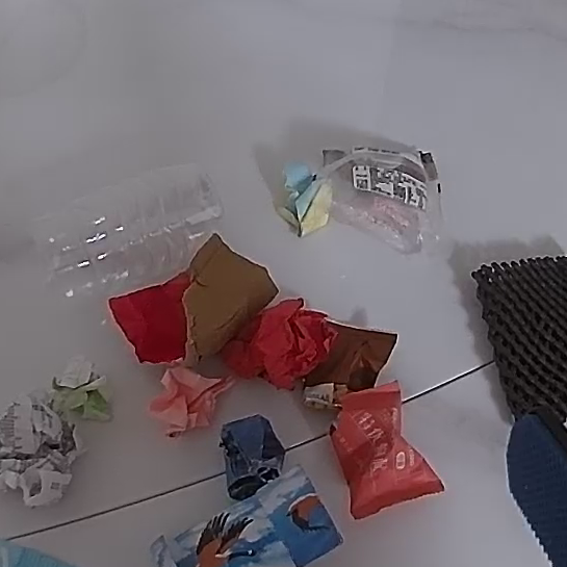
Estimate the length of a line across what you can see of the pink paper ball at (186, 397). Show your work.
Actual span ≈ 4.1 cm
Edge pixels: (169, 436), (197, 373)
Span in pixels = √((197 − 169)² + (436 − 373)²) = 69 px
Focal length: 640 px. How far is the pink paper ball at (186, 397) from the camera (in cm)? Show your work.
Distance from the camera = focal length × actual span / span in pixels = 640 × 4.1 / 69 = 38.0 cm
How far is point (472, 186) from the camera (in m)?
0.493
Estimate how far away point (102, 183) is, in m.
0.495
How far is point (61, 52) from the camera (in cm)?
60.3
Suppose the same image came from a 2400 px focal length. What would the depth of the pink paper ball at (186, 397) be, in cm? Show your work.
Distance from the camera = focal length × actual span / span in pixels = 2400 × 4.1 / 69 = 142.6 cm
